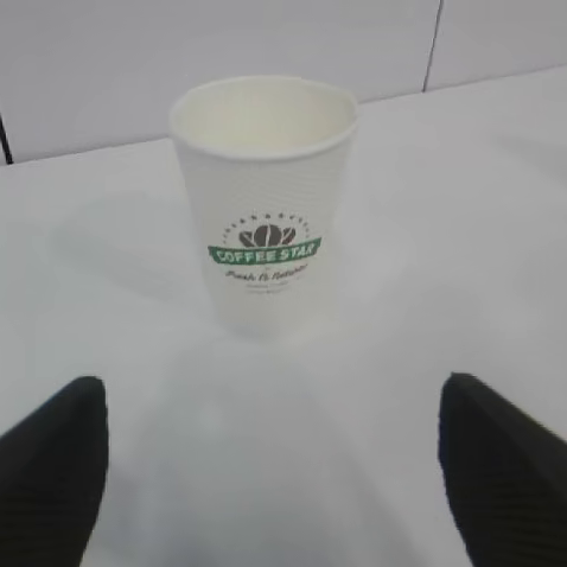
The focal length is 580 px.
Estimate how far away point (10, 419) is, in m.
0.267
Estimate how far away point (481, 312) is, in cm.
33.1
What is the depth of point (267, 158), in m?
0.230
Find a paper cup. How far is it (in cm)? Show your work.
Location: (261, 142)
Opposite edges: (230, 324), (270, 76)
Apparent size = √((270 − 230)² + (324 − 76)²) = 251 px
Real size ≈ 12.8 cm
Distance = focal length × real size / apparent size = 580 × 12.8 / 251 = 29.6 cm
